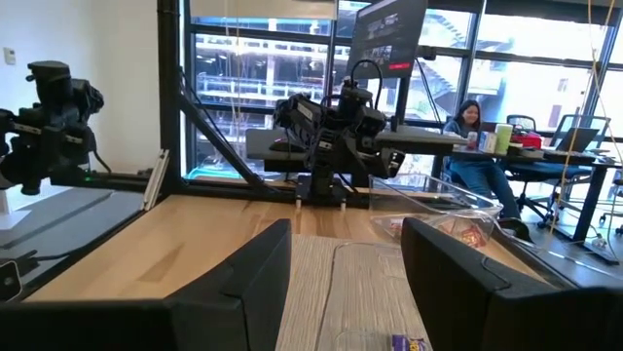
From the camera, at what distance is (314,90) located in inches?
137.39

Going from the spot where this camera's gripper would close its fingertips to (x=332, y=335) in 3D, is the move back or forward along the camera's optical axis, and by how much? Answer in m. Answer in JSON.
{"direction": "forward", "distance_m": 0.244}

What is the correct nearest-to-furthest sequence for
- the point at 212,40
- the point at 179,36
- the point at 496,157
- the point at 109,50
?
the point at 179,36 → the point at 496,157 → the point at 109,50 → the point at 212,40

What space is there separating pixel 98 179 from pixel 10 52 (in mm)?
2437

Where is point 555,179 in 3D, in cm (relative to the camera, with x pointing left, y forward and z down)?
(-229.2, 301.5, 2.7)

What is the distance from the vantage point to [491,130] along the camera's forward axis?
2.46 m

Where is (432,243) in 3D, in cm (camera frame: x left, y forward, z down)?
(-3.0, 8.2, 1.7)

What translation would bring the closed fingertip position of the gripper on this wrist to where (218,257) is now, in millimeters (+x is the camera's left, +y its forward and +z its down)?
(165, 386, 108)

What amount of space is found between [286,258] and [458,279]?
0.157 ft

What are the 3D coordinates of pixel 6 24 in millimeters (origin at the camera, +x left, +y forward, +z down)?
(2204, 2235, -1077)

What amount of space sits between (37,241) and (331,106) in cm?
57.1

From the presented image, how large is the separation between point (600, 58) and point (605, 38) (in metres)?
0.20

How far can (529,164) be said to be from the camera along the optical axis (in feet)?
8.99

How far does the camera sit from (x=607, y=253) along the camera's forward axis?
2.59m

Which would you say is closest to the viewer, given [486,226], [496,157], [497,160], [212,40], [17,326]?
[17,326]

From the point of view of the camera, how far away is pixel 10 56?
2.28 m

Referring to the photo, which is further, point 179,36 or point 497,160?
point 497,160

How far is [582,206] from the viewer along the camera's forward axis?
289.9cm

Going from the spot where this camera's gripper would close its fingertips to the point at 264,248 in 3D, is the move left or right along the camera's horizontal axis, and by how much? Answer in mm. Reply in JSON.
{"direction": "left", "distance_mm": 24}

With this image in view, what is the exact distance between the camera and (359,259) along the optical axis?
0.53m

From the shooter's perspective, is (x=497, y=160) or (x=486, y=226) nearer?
(x=486, y=226)

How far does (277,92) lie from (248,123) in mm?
477

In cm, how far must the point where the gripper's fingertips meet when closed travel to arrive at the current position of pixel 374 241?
51.5

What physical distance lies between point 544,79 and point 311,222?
154.28 inches

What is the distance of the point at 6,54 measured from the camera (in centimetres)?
225.2

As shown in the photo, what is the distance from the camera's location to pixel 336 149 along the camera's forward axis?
58.1cm
